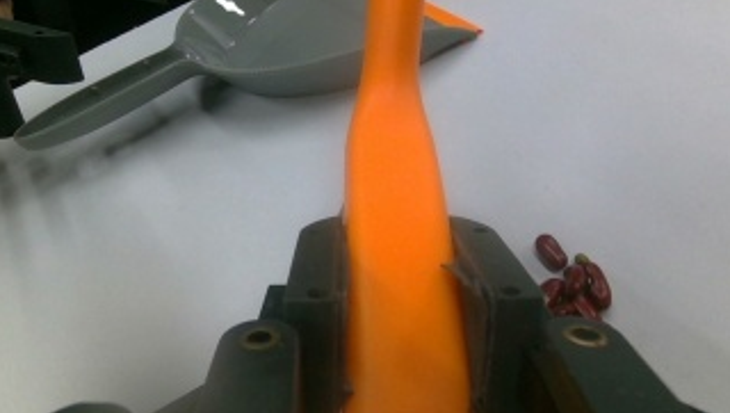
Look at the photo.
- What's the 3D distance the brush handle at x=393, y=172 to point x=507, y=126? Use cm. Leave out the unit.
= 15.9
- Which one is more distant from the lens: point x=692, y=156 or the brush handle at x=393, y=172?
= point x=692, y=156
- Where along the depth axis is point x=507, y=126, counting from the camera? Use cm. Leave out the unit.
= 23.4
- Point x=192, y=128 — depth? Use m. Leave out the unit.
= 0.301
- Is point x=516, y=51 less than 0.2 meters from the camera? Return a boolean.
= false
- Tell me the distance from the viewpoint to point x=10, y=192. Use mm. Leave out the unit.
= 309
